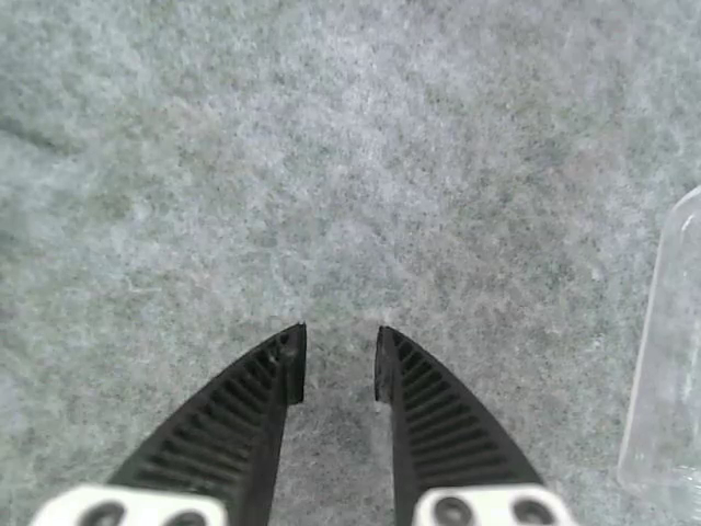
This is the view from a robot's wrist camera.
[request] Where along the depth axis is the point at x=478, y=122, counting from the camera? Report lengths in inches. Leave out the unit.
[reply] 6.6
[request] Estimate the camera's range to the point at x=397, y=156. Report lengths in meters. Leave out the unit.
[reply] 0.161
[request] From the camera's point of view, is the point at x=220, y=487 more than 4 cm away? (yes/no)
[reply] yes
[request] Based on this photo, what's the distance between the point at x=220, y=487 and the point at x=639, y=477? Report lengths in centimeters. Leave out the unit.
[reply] 15.7
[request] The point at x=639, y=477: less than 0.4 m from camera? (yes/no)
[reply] yes
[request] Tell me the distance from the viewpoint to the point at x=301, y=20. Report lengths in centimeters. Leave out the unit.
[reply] 15.6
